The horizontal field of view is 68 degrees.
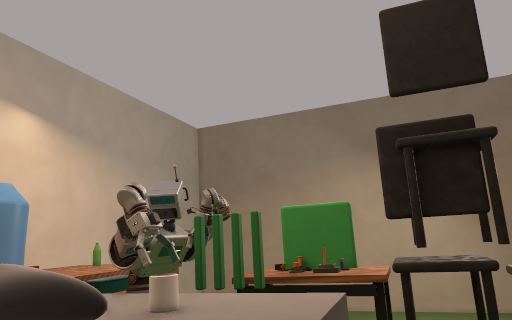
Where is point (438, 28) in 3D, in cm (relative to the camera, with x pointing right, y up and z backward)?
(89.4, 64.4, -186.3)

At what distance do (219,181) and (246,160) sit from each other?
55.4cm

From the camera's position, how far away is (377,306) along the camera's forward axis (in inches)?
79.47

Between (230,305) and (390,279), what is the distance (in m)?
4.243

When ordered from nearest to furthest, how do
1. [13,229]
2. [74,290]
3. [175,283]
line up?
[74,290] < [175,283] < [13,229]

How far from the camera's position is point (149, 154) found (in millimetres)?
5006

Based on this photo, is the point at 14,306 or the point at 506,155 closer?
the point at 14,306

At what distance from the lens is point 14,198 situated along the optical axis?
2561 mm

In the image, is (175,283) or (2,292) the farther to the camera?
(175,283)

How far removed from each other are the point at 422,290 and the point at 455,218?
0.988m

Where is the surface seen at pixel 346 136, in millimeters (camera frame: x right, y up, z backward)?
(1288, 335, -5413)

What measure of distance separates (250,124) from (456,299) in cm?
364.7

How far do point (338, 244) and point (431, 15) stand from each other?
1.476m

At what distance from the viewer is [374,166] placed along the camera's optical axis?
204.90 inches

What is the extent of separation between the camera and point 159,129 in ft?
17.367

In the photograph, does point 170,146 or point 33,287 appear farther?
point 170,146

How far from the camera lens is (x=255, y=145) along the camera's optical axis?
19.359 feet

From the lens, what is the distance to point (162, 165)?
5254 millimetres

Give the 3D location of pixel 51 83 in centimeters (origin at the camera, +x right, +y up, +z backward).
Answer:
(-197.8, 74.0, -367.8)

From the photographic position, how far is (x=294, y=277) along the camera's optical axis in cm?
218.0

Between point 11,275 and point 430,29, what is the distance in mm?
1961

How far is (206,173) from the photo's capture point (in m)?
6.128

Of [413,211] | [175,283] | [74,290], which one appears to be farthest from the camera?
[413,211]
